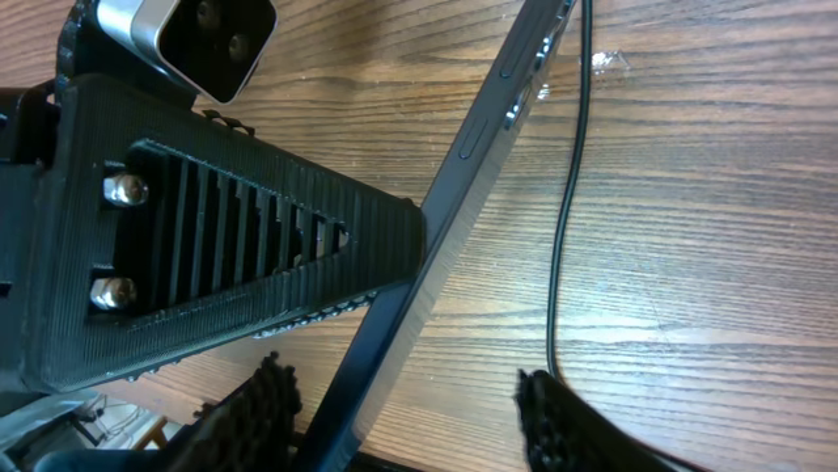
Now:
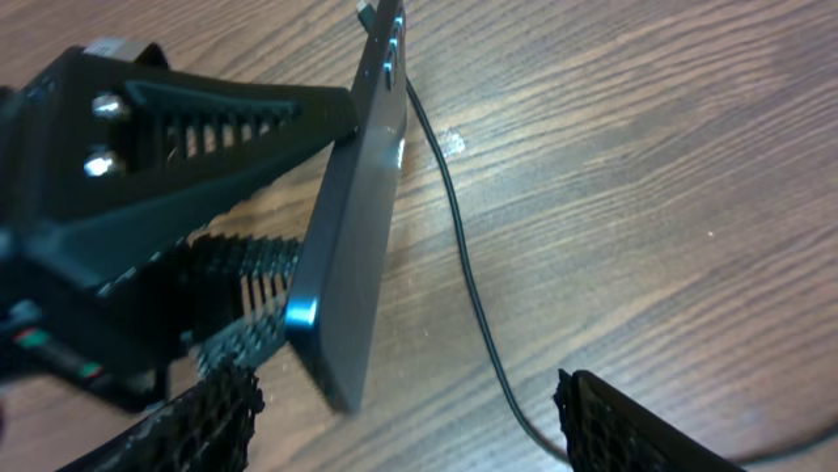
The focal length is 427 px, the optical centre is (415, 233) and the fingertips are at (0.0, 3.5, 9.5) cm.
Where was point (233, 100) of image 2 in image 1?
[271, 191]
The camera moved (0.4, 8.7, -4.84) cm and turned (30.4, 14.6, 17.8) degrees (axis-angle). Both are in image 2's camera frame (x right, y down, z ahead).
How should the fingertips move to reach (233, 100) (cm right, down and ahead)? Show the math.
Same point in image 1: (271, 191)
Lens distortion: small
Without the rotation = (271, 191) rotated by (-30.4, -14.6, -17.8) degrees = (137, 524)
Shift in y = 524 - 100 = 424 px
Pixels from centre = 524 - 233 = 291 px
Depth = (focal length · move down - pixels from centre · move ahead) / shift = (427 · 8.7 - 291 · (-4.84)) / 424 = (3714.9 - (-1408.44)) / 424 = 5123.34 / 424 = 12.1 cm
Right of the camera = (x - centre x) · depth / focal length = (233 - 415) · 12.1 / 427 = -5.2 cm
Down from the camera = (y - centre y) · depth / focal length = (100 - 233) · 12.1 / 427 = -3.8 cm
From the fingertips = (right, down, depth) - fingertips = (-5.2, -3.8, 12.1) - (0.0, 3.5, 9.5) = (-5.2, -7.3, 2.6) cm
Would the fingertips close on that exact spot? no
